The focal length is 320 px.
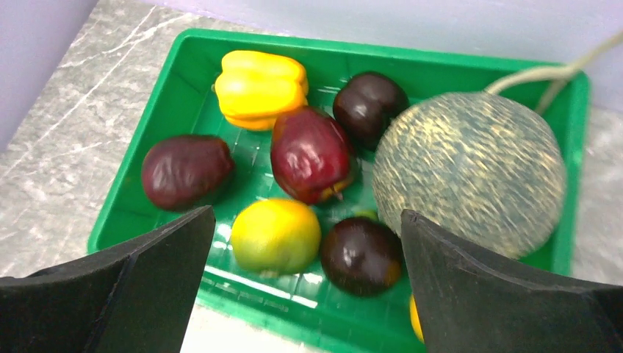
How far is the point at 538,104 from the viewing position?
26.0 cm

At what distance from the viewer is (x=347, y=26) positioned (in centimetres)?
32.2

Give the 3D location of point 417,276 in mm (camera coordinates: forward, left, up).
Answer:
(121, -38, -38)

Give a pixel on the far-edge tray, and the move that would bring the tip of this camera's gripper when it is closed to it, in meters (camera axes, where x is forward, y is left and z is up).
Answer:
[198, 103], offset (0.215, 0.130, 0.101)

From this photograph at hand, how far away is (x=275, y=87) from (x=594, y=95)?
275mm

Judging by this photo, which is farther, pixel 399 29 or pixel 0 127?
pixel 0 127

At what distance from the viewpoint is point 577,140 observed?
0.220 metres

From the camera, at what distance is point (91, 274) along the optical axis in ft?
0.234

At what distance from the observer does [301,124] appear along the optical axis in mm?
266

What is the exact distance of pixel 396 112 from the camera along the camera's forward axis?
0.271 m

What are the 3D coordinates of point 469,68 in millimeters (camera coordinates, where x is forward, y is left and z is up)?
(253, -121, 85)

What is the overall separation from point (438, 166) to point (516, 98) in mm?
142

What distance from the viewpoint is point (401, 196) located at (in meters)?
0.192

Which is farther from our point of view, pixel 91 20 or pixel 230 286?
pixel 91 20

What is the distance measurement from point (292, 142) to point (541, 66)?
0.193 meters

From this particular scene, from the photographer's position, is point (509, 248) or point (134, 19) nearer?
point (509, 248)

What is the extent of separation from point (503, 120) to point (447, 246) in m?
0.117

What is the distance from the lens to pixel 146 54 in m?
0.434
